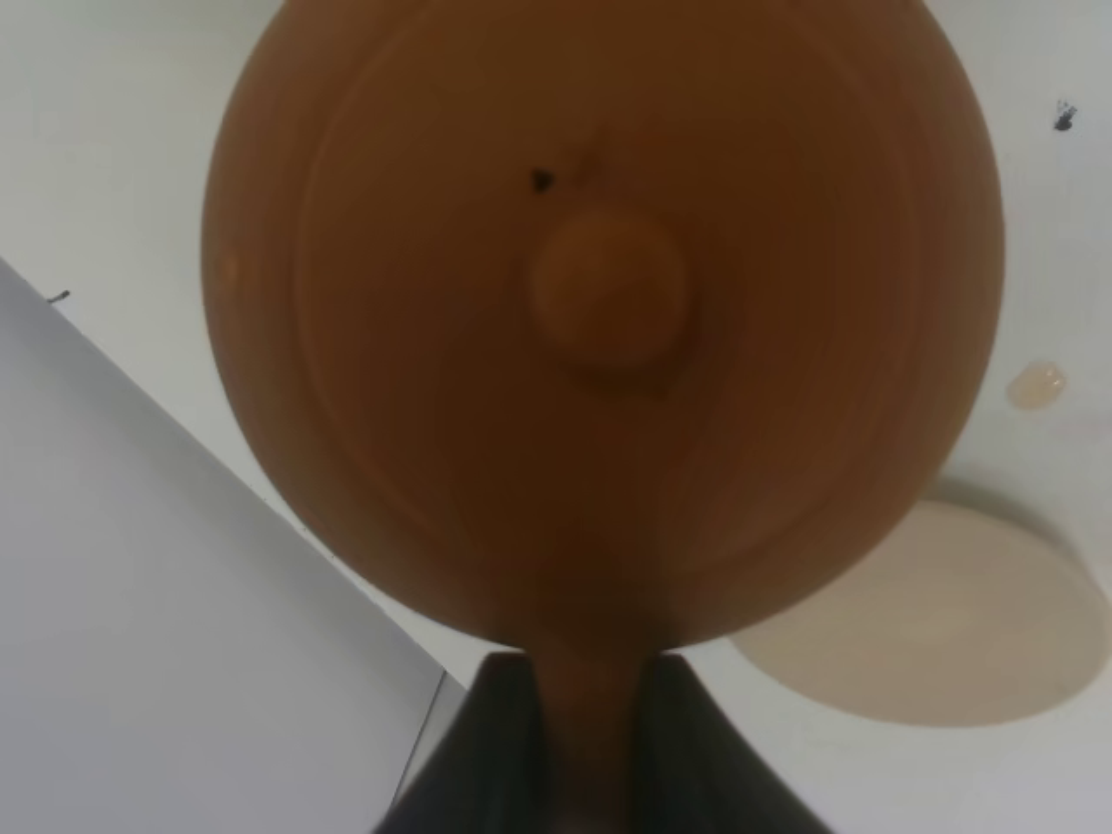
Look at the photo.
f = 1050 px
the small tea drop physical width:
1.2 centimetres.
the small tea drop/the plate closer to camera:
The small tea drop.
